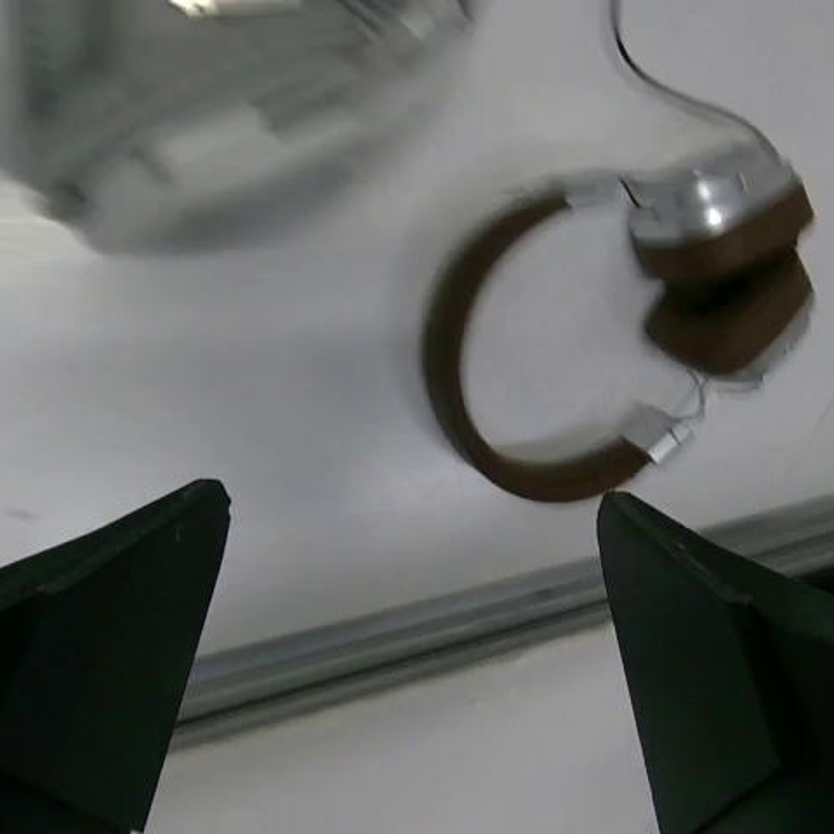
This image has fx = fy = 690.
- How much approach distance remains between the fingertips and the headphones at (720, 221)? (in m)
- About 0.179 m
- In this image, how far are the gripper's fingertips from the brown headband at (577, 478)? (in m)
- About 0.218 m
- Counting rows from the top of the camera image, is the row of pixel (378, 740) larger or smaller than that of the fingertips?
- Larger
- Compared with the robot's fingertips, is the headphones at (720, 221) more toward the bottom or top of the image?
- Top
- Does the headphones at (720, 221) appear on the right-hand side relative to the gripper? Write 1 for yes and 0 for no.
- 1
